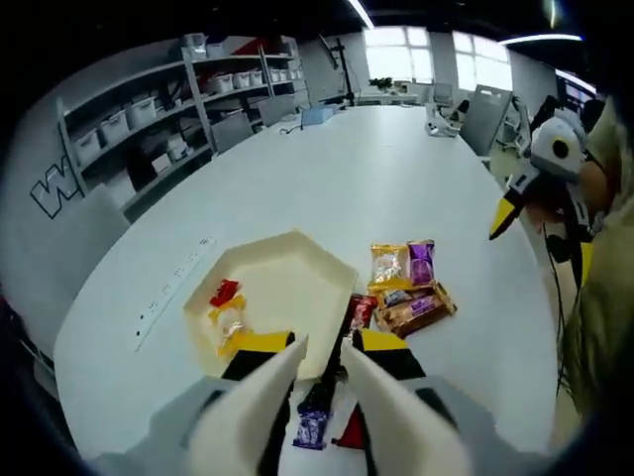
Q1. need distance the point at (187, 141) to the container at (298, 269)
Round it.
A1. That's roughly 102 inches.

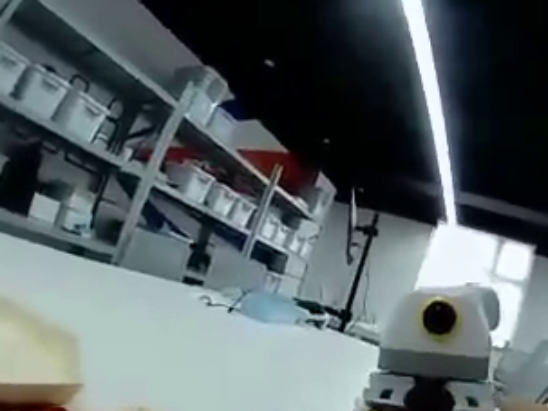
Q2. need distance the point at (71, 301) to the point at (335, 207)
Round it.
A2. That's roughly 199 inches.

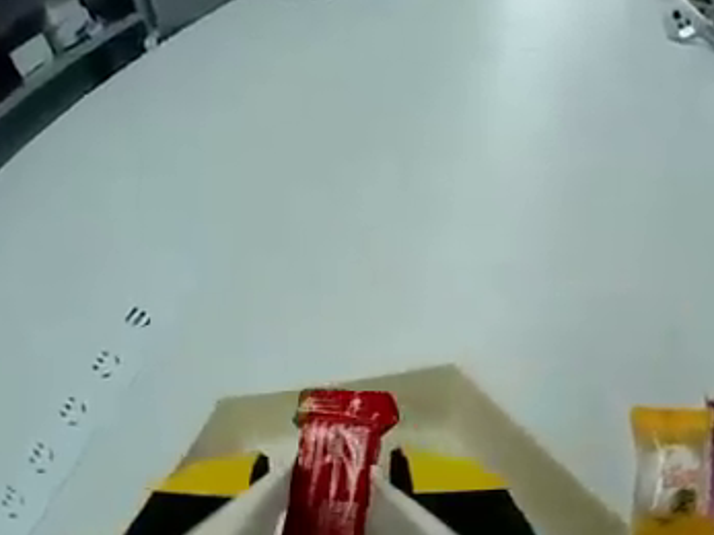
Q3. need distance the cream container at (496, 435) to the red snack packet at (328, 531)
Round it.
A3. That's roughly 4 inches.

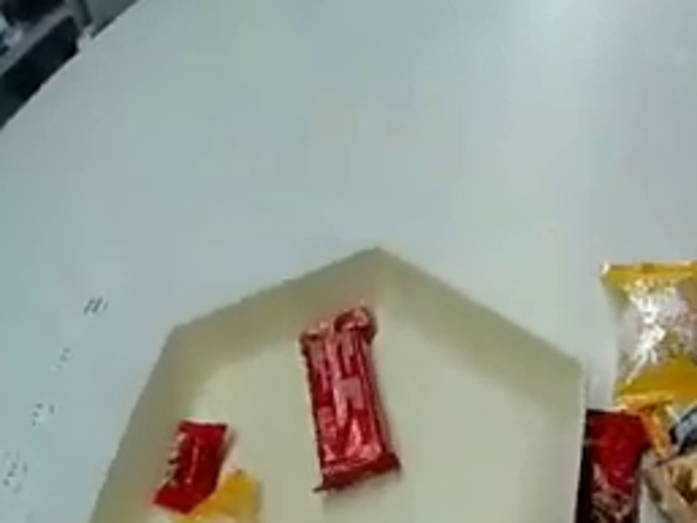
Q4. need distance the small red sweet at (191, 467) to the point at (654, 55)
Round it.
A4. That's roughly 16 inches.

